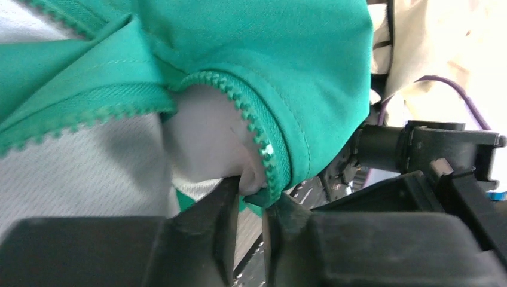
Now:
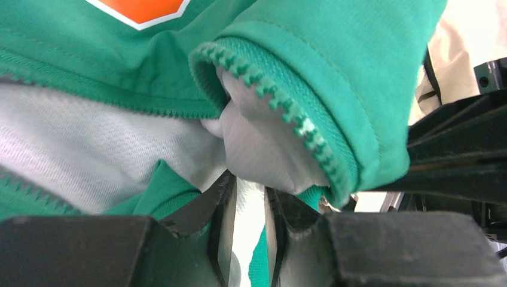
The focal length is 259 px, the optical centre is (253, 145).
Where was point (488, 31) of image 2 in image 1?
out of view
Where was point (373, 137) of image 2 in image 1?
moved
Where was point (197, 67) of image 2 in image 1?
moved
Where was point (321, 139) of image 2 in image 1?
moved
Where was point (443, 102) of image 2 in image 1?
[395, 52]
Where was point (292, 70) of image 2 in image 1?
moved
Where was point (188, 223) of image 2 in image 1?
on the gripper
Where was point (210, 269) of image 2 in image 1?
on the gripper
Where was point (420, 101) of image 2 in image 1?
[374, 48]
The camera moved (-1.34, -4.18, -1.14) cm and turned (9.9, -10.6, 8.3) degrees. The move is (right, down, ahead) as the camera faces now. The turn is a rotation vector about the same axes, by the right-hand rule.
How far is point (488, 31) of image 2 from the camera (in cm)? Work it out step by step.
Same point in image 1: out of view, so can't triangulate
Depth by eye: about 26.6 cm
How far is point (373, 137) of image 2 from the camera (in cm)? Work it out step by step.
Same point in image 1: it moved, so can't triangulate
Depth by eye: about 8.4 cm
